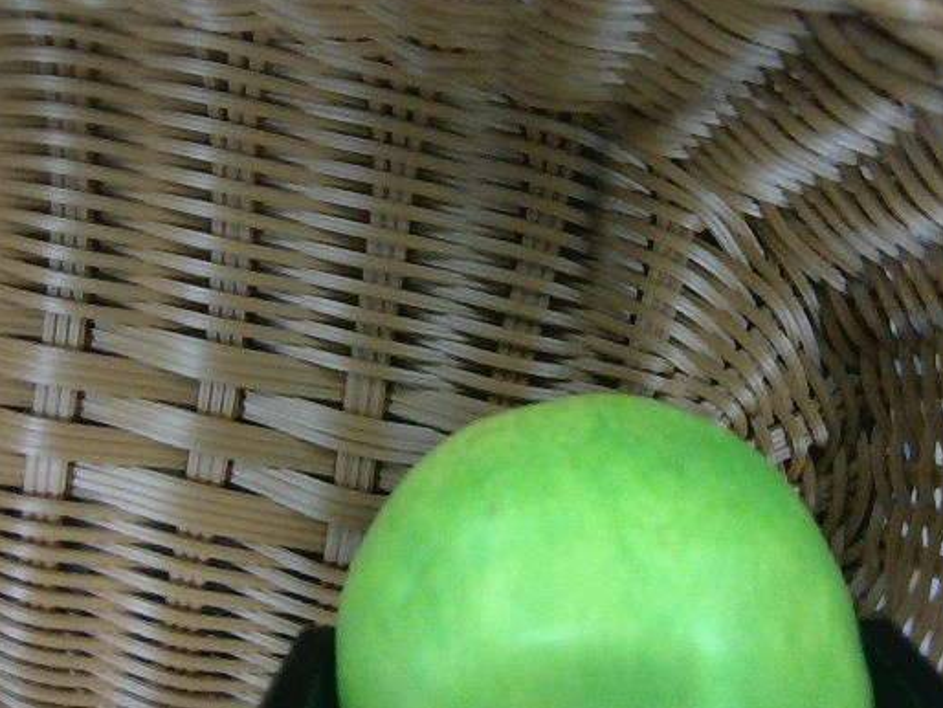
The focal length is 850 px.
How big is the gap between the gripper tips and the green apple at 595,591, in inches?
1.9 inches
